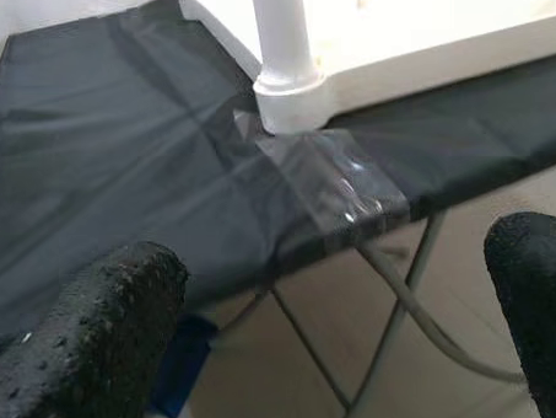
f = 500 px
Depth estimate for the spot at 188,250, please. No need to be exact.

Looks like 24 cm.

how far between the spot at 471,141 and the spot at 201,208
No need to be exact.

Roughly 15 cm.

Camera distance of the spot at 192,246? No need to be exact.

Roughly 24 cm.

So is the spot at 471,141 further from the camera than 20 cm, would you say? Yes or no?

Yes.

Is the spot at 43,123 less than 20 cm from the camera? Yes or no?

No.

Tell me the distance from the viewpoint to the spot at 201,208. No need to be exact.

The spot at 201,208 sits about 26 cm away.

